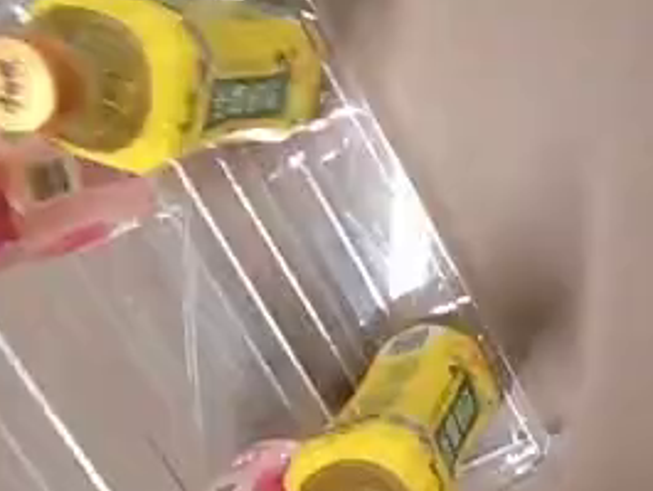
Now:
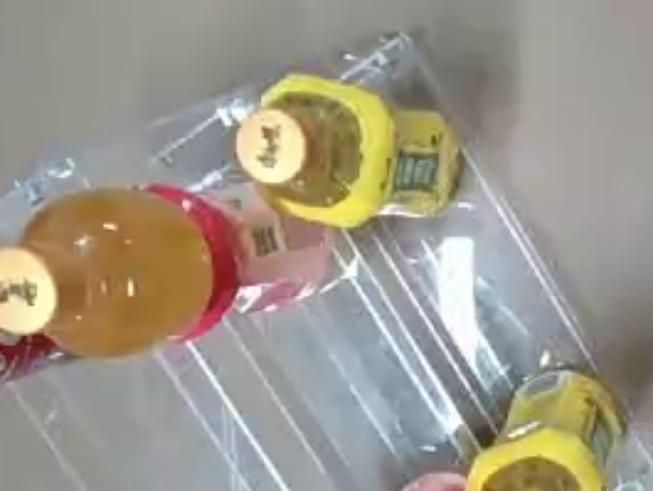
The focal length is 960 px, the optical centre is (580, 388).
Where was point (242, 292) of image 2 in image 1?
[12, 246]
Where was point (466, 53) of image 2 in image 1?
out of view
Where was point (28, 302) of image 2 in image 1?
out of view
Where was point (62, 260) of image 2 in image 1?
out of view
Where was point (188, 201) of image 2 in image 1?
out of view
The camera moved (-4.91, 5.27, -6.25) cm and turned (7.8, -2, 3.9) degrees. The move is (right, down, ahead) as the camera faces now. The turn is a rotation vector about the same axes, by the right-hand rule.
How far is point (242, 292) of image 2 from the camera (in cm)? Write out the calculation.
In image 1: (12, 246)
Lens distortion: too large to triangulate
Estimated depth ≈ 41.7 cm
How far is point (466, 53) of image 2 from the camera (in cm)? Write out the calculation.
In image 1: out of view, so can't triangulate
Estimated depth ≈ 56.9 cm
